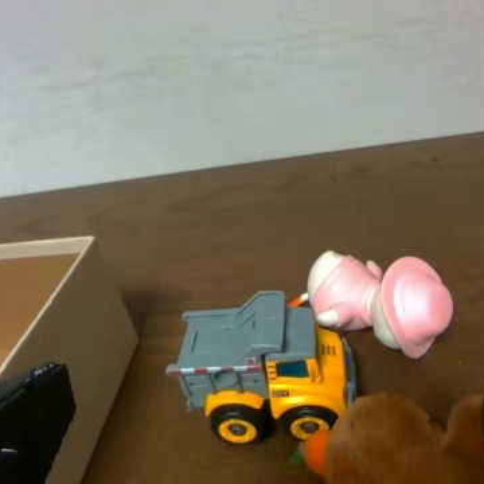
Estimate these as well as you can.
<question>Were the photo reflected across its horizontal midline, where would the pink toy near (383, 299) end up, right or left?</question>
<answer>Right</answer>
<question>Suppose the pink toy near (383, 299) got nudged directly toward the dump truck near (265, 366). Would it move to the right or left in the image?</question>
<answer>Left</answer>
